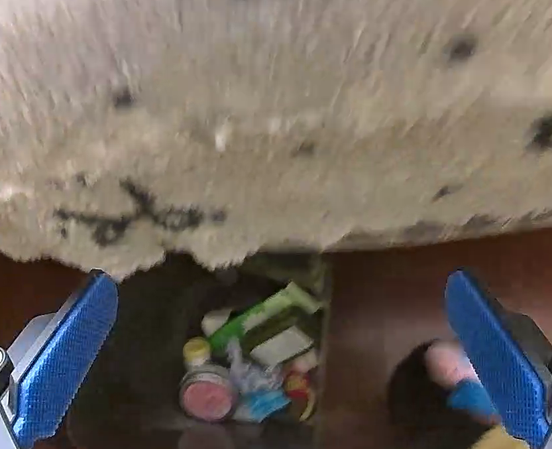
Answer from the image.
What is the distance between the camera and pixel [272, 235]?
Depth: 22.8cm.
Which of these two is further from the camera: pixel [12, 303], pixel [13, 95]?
Pixel [12, 303] is further away.
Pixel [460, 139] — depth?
Somewhere near 14.1cm.
